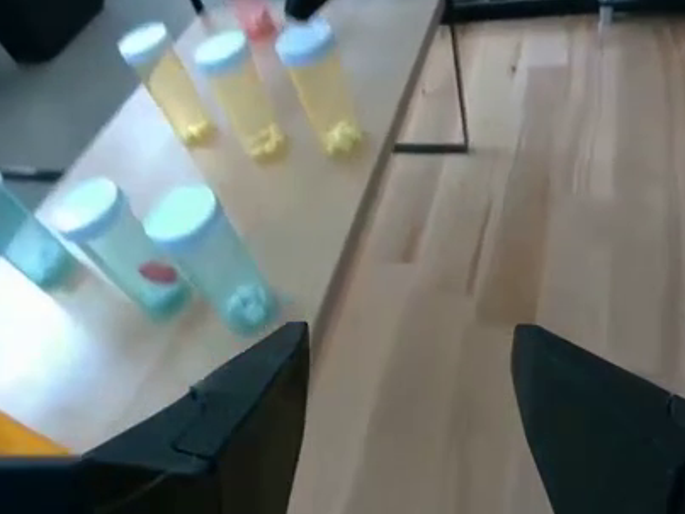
Looking through the gripper camera, what's the vertical distance between the gripper's aim line and the yellow medicine bottle @ <305, 43>? (in meters) Just the number. Use signs: + is up. 0.060
Give the horizontal offset in the image from the fingertips to the yellow medicine bottle @ <305, 43>. (in meters) Just the number. Use signs: + is right. -0.039
how far in front of the tool tip is the yellow medicine bottle @ <305, 43>, along the approach
(in meters) Just the number. 0.157
